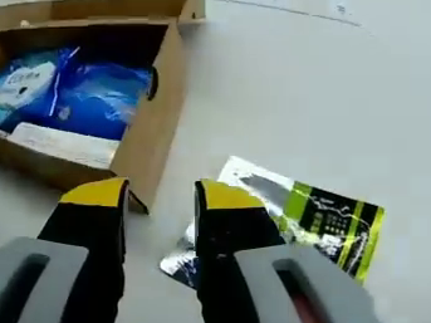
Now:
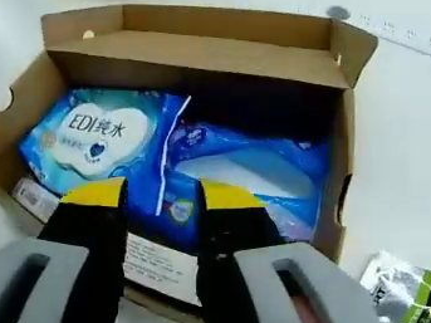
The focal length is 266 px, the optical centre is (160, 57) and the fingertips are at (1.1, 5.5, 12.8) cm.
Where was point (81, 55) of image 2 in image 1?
[15, 31]
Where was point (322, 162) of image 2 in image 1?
[149, 71]
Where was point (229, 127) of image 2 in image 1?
[102, 63]
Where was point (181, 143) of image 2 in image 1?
[72, 75]
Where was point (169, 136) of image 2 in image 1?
[63, 70]
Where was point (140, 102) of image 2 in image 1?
[50, 57]
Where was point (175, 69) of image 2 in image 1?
[70, 29]
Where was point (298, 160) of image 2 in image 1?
[139, 74]
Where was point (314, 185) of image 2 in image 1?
[144, 86]
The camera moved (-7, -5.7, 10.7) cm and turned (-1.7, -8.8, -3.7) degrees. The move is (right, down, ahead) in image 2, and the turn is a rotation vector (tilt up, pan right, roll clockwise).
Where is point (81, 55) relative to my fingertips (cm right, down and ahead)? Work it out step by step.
In image 1: (15, 31)
Lens distortion: too large to triangulate
Estimated depth ≈ 25.6 cm
Right of the camera ≈ -7.8 cm
Down from the camera ≈ -0.1 cm
From the fingertips = (right, down, depth) - fingertips = (-7.8, -0.1, 25.6) - (1.1, 5.5, 12.8) = (-8.9, -5.6, 12.8) cm
Between the fingers? no
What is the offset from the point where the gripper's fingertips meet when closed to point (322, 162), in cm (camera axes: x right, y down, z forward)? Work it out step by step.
In image 1: (149, 71)
Lens distortion: too large to triangulate
Estimated depth ≈ 14.3 cm
Right of the camera ≈ 10.8 cm
Down from the camera ≈ 7.0 cm
From the fingertips = (right, down, depth) - fingertips = (10.8, 7.0, 14.3) - (1.1, 5.5, 12.8) = (9.7, 1.5, 1.5) cm
Between the fingers? no
